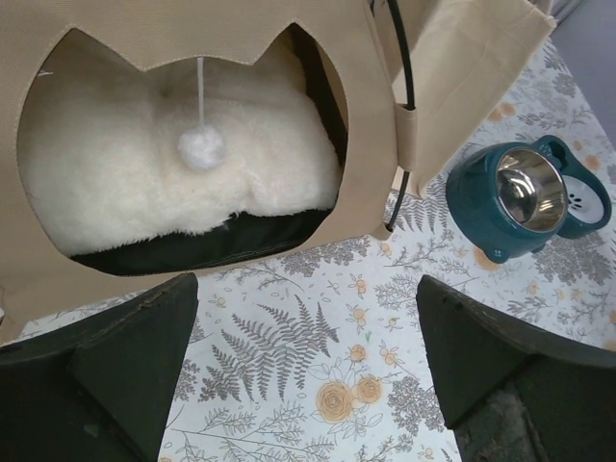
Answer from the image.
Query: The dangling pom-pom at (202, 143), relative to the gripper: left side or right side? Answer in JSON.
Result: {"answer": "left"}
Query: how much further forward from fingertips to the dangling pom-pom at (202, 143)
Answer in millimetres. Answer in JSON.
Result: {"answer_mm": 174}
